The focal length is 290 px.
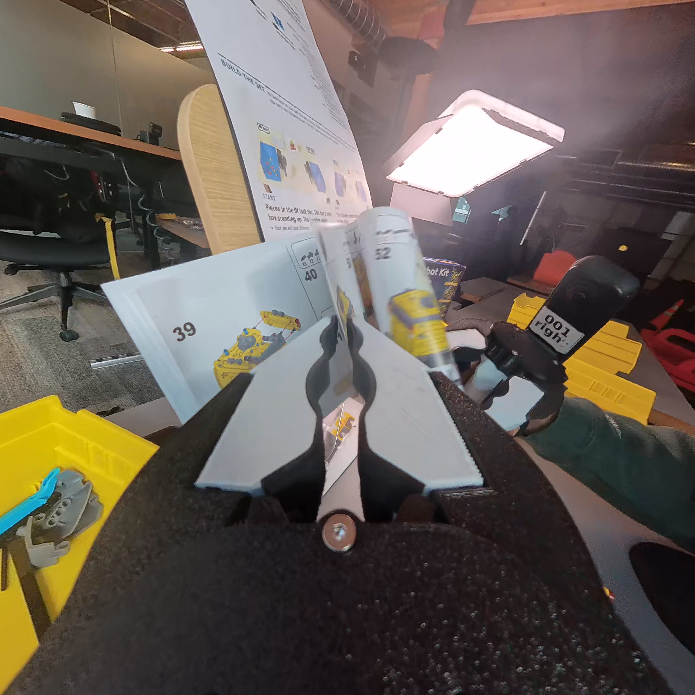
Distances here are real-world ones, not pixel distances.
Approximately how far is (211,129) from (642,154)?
611.0cm

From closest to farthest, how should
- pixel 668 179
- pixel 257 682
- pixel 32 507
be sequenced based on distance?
pixel 257 682
pixel 32 507
pixel 668 179

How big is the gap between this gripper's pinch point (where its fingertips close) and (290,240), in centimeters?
8.3

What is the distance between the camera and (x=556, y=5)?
2.769 meters

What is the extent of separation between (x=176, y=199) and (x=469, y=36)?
371.3 cm

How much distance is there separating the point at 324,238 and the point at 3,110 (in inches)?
56.42

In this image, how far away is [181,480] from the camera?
0.064 meters

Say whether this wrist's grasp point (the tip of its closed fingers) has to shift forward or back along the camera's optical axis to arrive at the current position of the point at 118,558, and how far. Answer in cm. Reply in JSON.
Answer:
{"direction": "back", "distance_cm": 10.1}

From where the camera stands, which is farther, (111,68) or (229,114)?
(111,68)

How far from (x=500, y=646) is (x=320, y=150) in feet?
1.148

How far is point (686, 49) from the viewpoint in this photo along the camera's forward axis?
267.0 centimetres

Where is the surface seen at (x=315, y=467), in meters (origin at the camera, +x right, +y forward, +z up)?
(-0.008, 0.071, -0.029)

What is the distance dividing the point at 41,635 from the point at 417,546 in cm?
30.9

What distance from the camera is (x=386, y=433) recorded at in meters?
0.076

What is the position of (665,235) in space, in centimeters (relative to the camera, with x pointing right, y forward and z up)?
(453.7, 415.6, 159.7)

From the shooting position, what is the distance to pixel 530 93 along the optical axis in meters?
3.465

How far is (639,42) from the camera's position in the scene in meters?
2.778

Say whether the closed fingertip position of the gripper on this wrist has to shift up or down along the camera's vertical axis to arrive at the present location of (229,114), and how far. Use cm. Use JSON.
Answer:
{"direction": "up", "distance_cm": 13.8}

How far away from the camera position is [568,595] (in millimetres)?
48

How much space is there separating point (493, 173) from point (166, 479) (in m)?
0.749

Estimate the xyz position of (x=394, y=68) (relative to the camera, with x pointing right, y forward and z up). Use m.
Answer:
(0.393, 2.442, 2.335)

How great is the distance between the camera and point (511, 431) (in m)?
0.198

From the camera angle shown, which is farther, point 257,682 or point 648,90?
point 648,90

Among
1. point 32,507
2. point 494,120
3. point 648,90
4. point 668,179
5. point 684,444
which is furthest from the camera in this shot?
point 668,179

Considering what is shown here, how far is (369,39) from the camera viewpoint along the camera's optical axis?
3.223 metres

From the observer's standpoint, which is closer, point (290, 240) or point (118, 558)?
point (118, 558)

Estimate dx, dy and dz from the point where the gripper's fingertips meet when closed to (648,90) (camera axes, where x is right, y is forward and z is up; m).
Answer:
(3.179, 2.924, 2.695)
